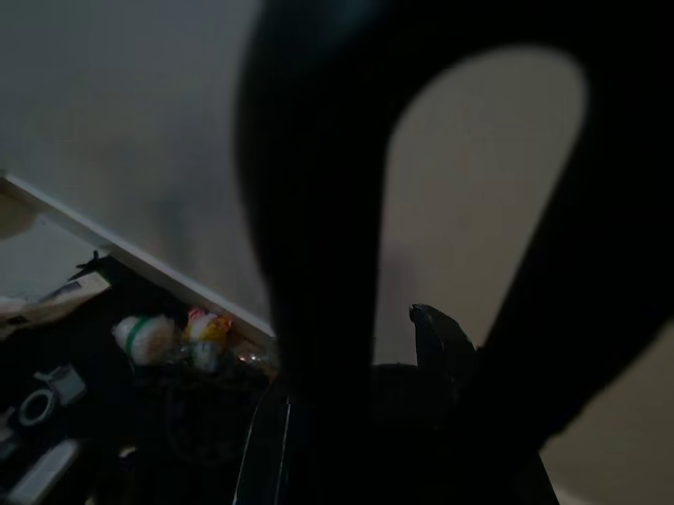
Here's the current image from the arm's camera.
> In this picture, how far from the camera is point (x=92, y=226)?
0.880m
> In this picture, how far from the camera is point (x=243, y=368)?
0.732m
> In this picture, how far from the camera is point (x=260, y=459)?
0.071m
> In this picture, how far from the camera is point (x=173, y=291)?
0.838m
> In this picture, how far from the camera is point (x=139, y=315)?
0.826m
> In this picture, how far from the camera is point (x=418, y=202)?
0.362m
